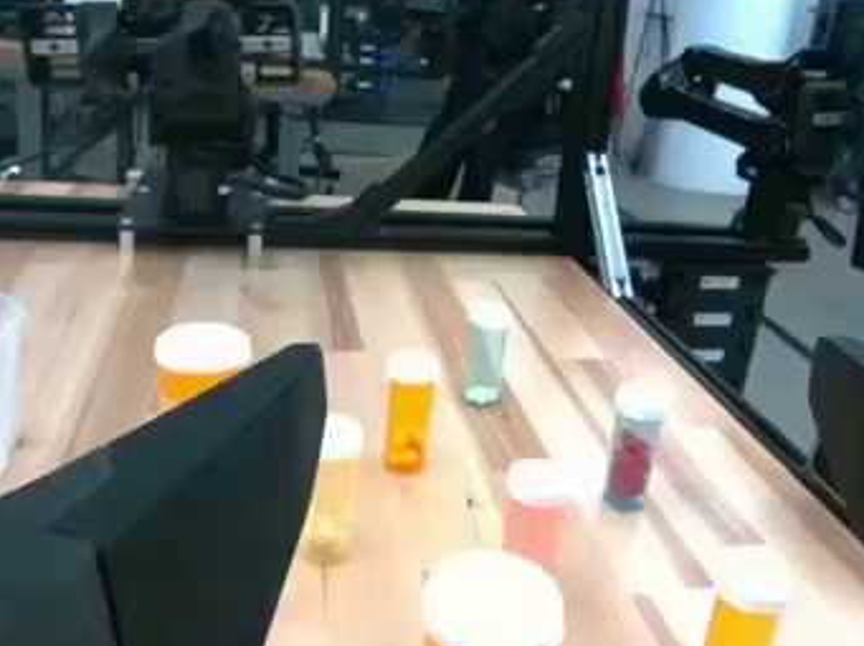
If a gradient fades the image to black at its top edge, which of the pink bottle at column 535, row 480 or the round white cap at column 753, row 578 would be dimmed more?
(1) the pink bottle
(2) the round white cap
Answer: 1
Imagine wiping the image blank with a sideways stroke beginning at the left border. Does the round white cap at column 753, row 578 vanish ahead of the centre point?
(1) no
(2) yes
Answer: 1
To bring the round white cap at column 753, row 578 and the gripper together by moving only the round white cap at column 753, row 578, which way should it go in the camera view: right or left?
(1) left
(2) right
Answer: 1
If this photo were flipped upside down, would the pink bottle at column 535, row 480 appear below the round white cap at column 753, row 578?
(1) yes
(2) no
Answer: 1
